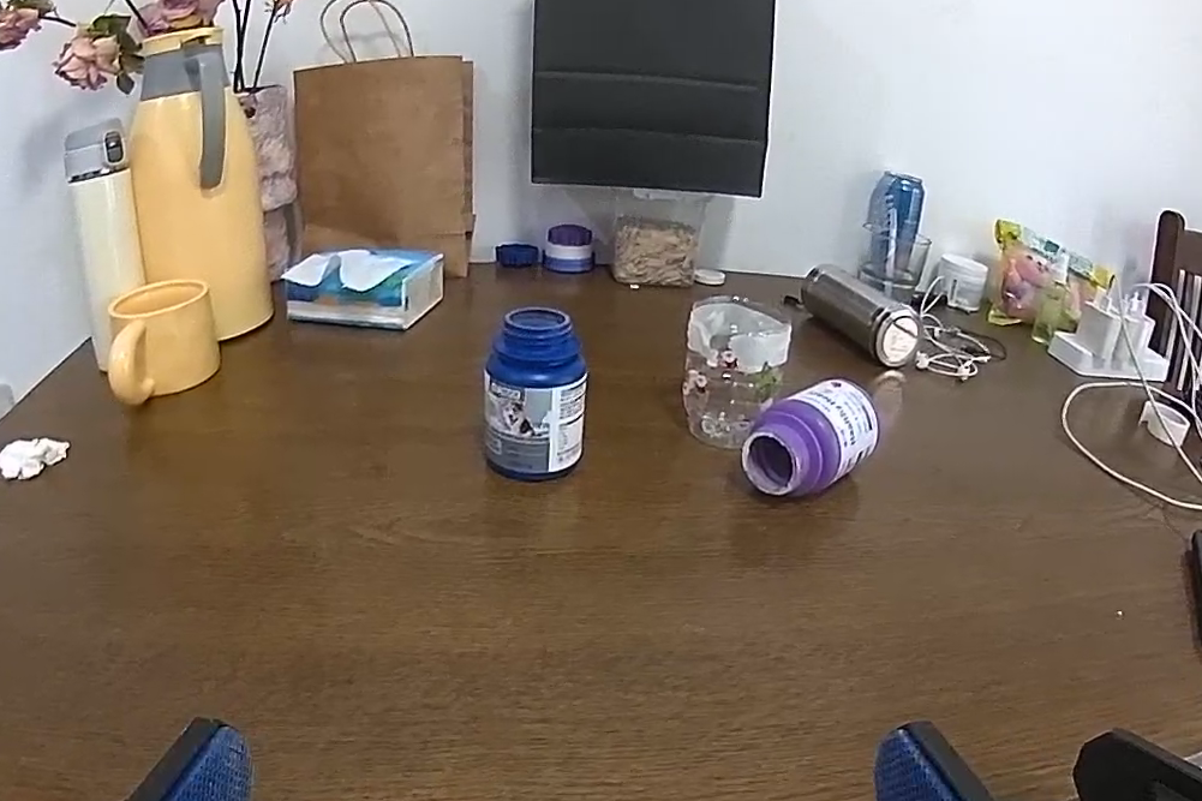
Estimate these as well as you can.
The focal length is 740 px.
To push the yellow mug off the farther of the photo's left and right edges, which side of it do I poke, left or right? left
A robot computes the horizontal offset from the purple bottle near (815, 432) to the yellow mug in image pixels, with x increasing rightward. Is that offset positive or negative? negative
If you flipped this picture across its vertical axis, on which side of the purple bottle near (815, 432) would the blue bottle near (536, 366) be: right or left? right
